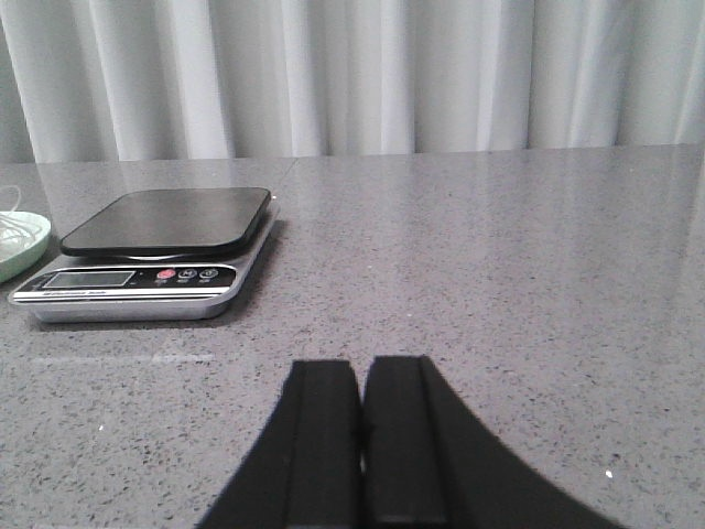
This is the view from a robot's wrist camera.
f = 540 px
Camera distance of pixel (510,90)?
74.4 centimeters
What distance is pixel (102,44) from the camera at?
75.0 centimeters
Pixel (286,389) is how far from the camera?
9.7 centimeters
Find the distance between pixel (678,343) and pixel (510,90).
51.5 centimeters
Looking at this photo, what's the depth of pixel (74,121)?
82.1 centimeters
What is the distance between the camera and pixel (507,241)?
45.6 centimeters
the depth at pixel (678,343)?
30.7 centimeters
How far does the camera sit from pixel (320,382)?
9.9 centimeters
